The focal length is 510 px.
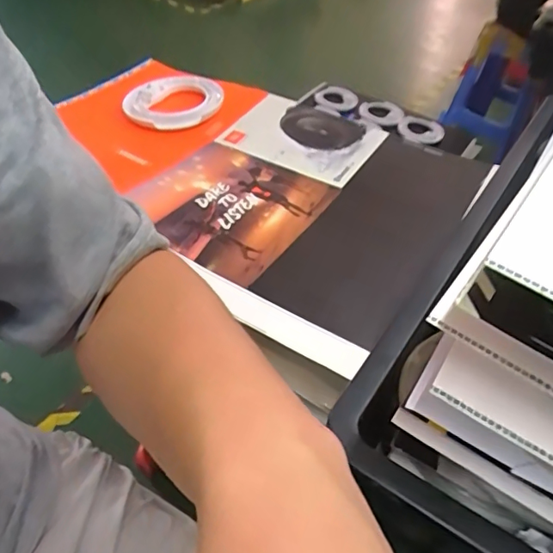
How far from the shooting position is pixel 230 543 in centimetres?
15.0

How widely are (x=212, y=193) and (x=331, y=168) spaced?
0.483ft

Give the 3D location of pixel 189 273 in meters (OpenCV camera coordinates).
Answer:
(-0.052, -0.002, 0.308)

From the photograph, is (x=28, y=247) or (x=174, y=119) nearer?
(x=28, y=247)

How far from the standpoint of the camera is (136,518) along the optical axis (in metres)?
0.459

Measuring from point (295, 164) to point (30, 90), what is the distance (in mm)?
396

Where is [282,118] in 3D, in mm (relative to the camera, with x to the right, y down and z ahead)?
(8, -207, 671)

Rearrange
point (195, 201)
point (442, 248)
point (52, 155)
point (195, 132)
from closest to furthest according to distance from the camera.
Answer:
point (52, 155) → point (442, 248) → point (195, 201) → point (195, 132)

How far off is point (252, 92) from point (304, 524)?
2.109 feet

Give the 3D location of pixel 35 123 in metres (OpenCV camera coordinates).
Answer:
(-0.116, -0.074, 0.247)

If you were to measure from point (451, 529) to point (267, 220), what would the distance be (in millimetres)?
364

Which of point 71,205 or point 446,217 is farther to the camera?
point 446,217

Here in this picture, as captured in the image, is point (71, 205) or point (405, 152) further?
point (405, 152)

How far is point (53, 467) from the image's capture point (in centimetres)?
46.1

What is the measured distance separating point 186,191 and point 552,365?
1.454 feet

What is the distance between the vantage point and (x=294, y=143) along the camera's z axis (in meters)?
0.646

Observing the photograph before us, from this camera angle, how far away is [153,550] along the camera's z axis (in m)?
0.432

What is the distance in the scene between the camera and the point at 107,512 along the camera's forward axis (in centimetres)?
44.1

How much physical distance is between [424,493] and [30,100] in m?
0.268

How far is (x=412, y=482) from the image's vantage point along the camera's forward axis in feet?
0.813

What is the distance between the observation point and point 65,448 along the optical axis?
0.501 m

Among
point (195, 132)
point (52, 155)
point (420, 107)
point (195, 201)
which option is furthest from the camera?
point (420, 107)

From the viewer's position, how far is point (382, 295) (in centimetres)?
45.2
